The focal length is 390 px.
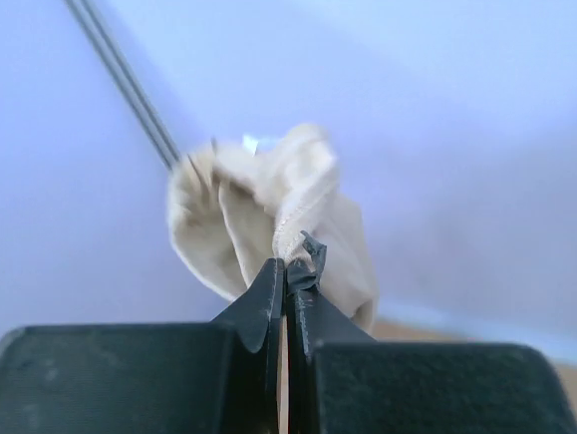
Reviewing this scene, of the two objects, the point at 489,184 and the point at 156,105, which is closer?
the point at 489,184

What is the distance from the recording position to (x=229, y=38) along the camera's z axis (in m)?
0.568

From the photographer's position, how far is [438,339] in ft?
2.459

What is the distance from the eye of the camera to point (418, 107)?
0.491 metres

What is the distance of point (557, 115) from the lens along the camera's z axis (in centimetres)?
41.6

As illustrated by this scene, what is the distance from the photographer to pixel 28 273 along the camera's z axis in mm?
635

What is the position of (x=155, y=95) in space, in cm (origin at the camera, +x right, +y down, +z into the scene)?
(-24.8, -22.8, 73.6)

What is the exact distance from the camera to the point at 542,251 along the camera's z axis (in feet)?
1.743

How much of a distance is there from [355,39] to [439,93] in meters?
0.121

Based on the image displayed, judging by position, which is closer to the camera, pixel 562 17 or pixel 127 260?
pixel 562 17

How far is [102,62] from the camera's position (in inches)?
27.69

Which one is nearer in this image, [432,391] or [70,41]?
[432,391]

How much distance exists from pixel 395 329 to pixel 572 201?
437 millimetres

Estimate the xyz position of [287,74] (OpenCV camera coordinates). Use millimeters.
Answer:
(-1, -203, 559)

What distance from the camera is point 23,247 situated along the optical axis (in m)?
0.626

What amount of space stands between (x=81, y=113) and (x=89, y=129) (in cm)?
2.9

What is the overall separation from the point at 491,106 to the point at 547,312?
35.6cm

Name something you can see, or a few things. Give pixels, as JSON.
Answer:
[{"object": "tan t-shirt", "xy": [272, 216]}]
